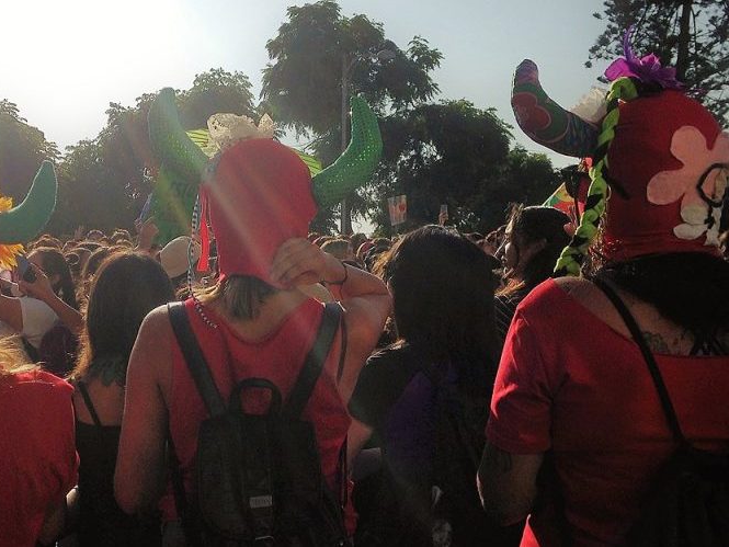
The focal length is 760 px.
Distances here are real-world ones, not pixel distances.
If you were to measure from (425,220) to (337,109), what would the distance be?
624 centimetres

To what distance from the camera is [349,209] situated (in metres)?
28.3

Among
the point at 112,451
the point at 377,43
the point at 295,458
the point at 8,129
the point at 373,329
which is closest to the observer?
the point at 295,458

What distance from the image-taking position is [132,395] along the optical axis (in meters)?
1.85

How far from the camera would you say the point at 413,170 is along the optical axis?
120 ft

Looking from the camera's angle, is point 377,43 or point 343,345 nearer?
point 343,345

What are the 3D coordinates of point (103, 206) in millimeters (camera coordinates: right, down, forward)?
(-10877, -2796, 31044)

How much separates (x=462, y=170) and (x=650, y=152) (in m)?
35.3

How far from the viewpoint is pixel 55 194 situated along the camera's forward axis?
7.15 feet

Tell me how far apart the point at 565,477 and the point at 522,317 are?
1.29ft

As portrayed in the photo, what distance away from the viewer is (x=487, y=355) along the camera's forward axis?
2.75 metres

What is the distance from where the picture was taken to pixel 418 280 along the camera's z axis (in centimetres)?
278

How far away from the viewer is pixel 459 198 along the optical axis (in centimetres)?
3641

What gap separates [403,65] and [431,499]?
3428cm

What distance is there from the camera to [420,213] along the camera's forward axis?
117ft

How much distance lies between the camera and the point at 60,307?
13.3 ft

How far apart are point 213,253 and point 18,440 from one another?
1.73m

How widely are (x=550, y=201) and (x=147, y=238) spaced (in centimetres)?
276

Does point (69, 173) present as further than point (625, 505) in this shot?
Yes

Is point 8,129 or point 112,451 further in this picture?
point 8,129

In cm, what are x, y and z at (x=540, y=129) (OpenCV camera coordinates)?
(44, -36, 195)

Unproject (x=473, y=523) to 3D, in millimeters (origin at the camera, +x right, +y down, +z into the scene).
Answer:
(364, 845, 2634)

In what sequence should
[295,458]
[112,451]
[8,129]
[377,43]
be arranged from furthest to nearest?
[377,43], [8,129], [112,451], [295,458]
